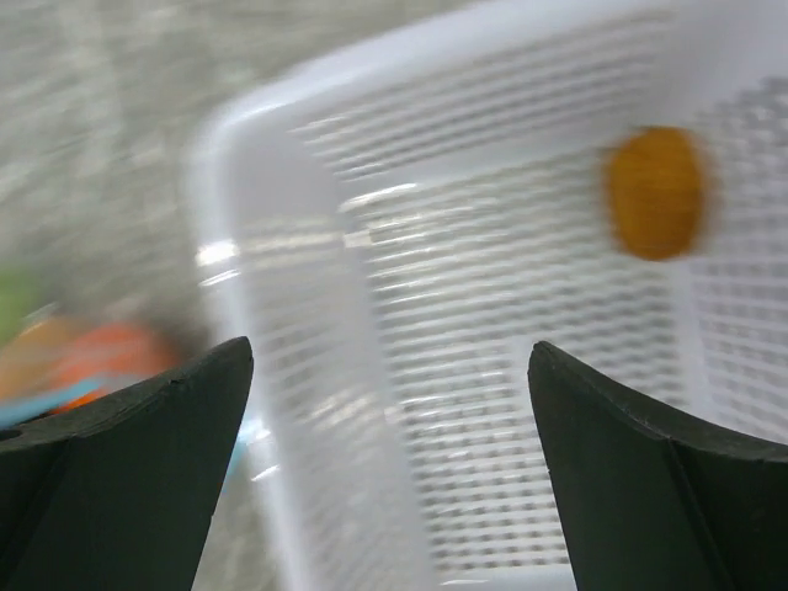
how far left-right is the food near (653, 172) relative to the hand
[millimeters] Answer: Something like 123 mm to the right.
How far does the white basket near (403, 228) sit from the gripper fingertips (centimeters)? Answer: Approximately 17.0 cm.
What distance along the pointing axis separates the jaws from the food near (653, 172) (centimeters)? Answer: Close to 10.9 cm.
